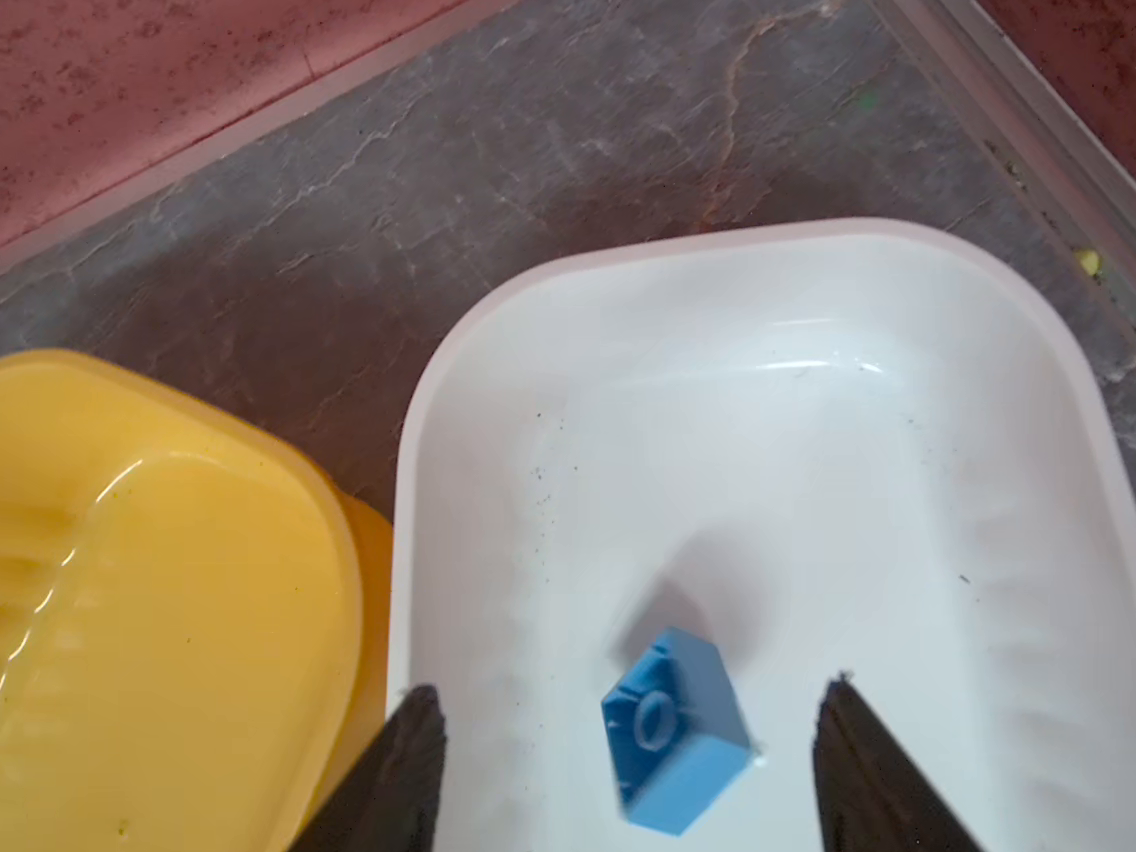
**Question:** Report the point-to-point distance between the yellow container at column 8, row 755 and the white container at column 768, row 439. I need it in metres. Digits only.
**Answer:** 0.269

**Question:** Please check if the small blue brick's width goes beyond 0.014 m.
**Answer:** Yes.

